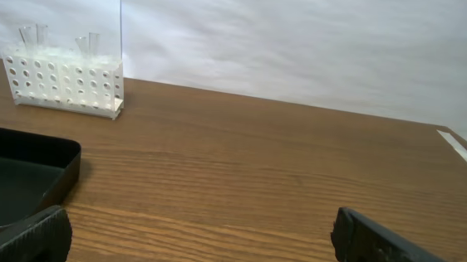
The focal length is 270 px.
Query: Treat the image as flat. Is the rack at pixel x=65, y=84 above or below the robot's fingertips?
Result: Above
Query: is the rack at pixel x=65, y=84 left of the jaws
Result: Yes
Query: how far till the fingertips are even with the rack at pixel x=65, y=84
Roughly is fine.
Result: Around 36 centimeters
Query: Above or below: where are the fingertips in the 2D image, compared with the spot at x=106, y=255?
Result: Above
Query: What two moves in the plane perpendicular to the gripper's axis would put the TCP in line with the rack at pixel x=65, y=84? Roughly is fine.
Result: Left: 23 centimeters, down: 6 centimeters
